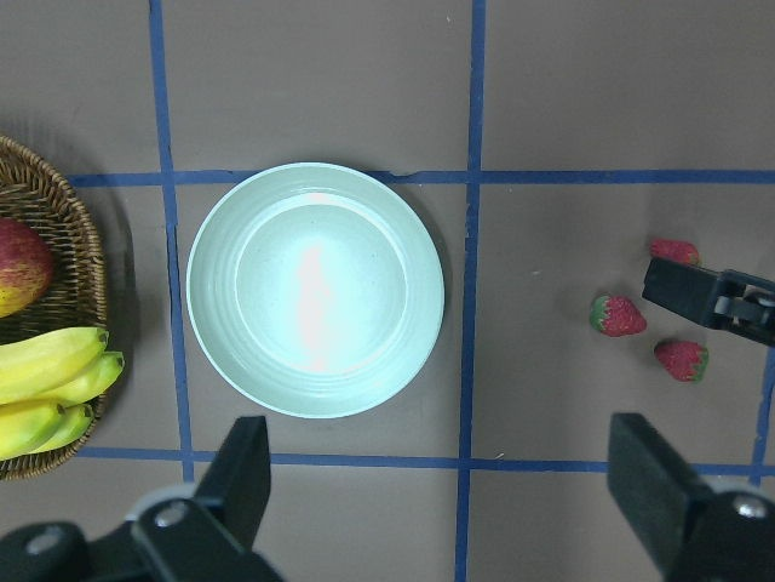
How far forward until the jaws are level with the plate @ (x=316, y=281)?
Looks like 0.285 meters.

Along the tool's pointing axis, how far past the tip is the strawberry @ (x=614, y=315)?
Approximately 0.257 meters.

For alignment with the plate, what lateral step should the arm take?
Close to 0.081 meters left.

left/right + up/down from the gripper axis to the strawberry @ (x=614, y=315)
Go 0.142 meters right and 0.033 meters down.

